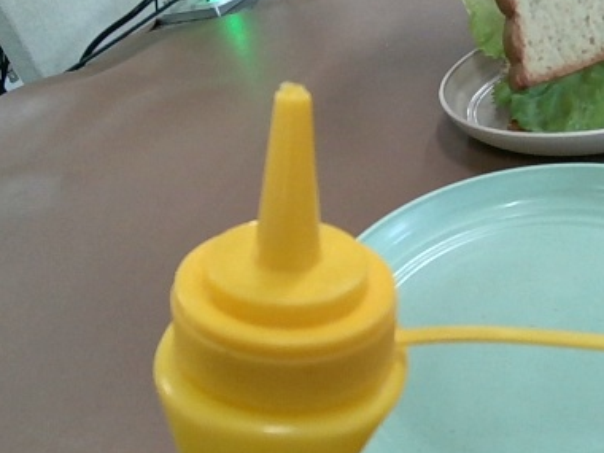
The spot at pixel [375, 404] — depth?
100 mm
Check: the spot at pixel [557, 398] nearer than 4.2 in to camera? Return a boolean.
False
